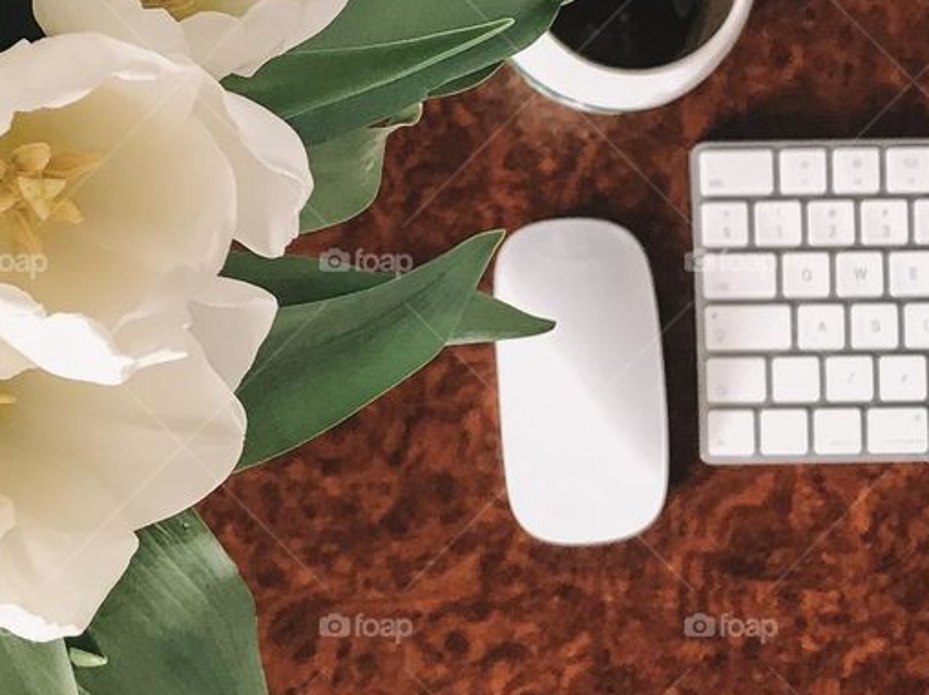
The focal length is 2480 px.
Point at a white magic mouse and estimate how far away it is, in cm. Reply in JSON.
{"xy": [581, 385], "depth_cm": 77.6}
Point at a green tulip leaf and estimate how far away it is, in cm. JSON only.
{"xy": [177, 690], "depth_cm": 55.1}
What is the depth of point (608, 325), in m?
0.779
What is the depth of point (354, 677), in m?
0.781
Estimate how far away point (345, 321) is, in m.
0.573
